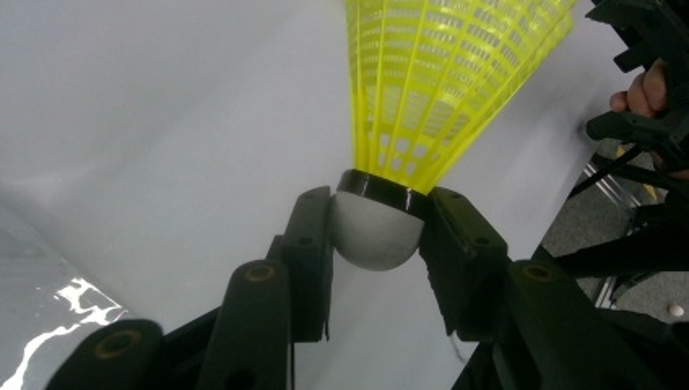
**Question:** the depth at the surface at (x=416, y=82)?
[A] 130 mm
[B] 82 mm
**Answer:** B

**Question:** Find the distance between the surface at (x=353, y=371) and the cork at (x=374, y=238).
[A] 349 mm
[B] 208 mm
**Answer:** B

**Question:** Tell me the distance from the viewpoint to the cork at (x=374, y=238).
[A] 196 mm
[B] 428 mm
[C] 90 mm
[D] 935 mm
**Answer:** C

